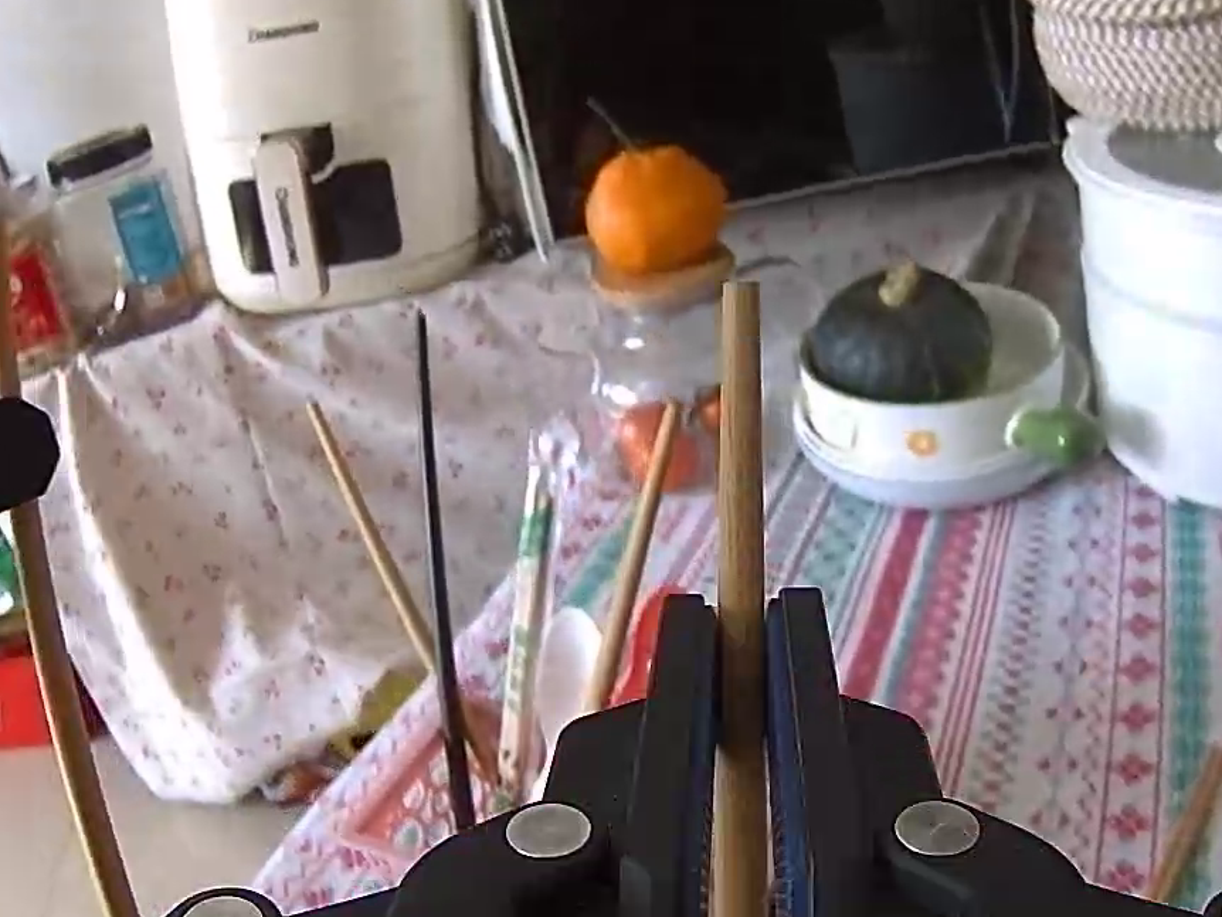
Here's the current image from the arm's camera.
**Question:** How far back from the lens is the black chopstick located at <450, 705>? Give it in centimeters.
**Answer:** About 33.2 cm

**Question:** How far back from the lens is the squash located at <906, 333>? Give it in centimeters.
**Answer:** About 56.5 cm

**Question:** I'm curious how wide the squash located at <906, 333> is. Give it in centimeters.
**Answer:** About 10.5 cm

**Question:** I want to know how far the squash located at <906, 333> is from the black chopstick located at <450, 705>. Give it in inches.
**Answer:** About 12.8 in

